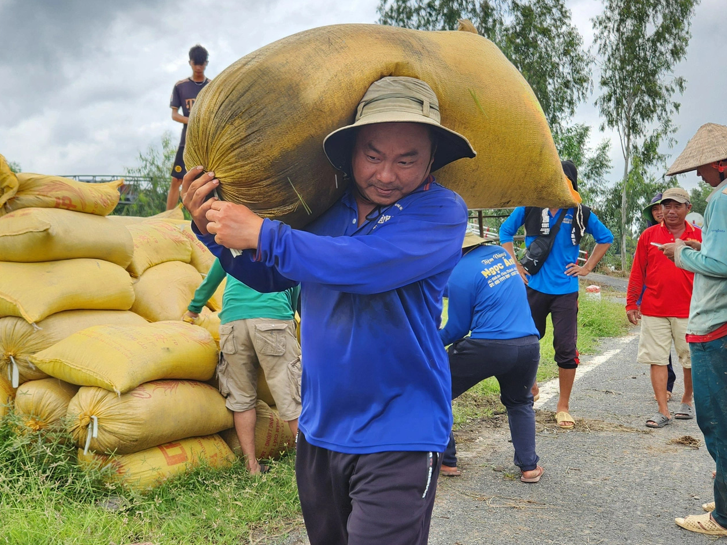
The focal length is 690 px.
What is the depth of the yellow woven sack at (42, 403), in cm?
394.1
